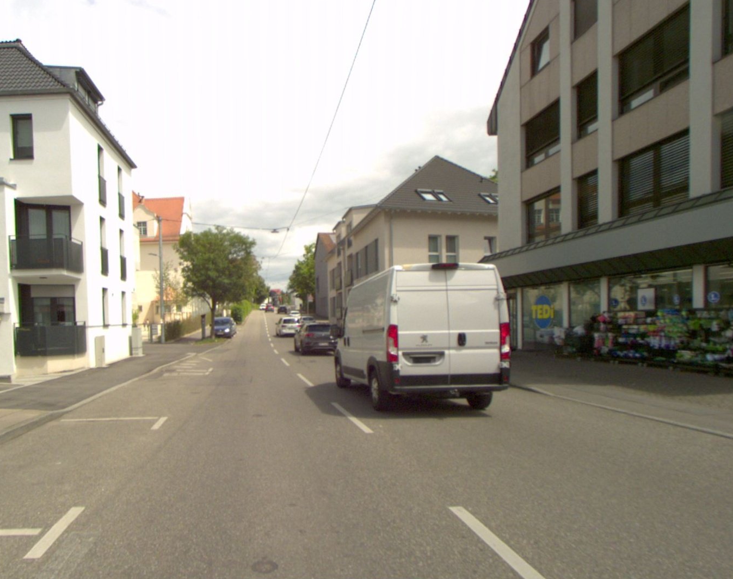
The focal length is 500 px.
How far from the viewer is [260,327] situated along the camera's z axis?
55.2 metres

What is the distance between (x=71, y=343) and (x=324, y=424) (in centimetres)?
1166

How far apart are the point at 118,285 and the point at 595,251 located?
1786 centimetres

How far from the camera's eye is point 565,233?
761 inches

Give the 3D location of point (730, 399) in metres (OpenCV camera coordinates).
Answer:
(6.53, 2.15, 10.99)

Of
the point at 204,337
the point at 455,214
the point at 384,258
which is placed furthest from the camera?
the point at 204,337

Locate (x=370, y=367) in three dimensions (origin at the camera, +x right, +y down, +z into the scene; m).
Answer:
(-0.02, 1.41, 9.09)

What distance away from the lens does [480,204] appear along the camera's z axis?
3540 cm

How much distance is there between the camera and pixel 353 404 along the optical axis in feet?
34.4

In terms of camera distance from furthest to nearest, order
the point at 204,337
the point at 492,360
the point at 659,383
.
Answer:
the point at 204,337, the point at 659,383, the point at 492,360

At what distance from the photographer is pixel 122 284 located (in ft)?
69.3

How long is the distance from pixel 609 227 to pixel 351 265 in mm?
29767

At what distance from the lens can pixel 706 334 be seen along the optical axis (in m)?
13.3

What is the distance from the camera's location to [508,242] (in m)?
23.2

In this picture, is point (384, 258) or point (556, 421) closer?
point (556, 421)

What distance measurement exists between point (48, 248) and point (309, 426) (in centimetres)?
1392

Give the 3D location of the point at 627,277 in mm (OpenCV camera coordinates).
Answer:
(6989, -234, 16155)

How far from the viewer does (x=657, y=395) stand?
38.4ft

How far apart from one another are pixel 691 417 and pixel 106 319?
739 inches

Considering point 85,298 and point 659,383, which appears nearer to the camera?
point 659,383

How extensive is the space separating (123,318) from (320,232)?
59848 millimetres

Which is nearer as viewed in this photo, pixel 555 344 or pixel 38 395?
pixel 38 395

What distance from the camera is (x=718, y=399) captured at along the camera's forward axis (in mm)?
11124
